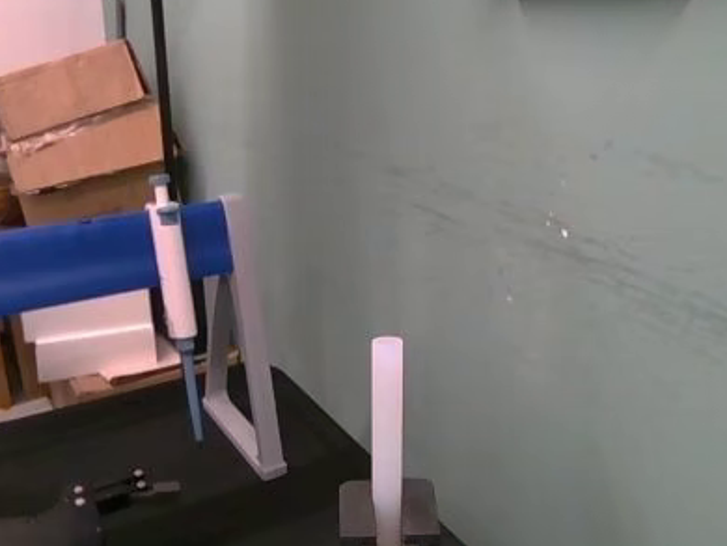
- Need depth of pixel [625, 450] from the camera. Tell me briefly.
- Depth: 845 mm.
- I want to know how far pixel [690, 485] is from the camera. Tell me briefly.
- Approximately 776 mm.
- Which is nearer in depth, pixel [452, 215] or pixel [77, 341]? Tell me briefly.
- I'd say pixel [452, 215].
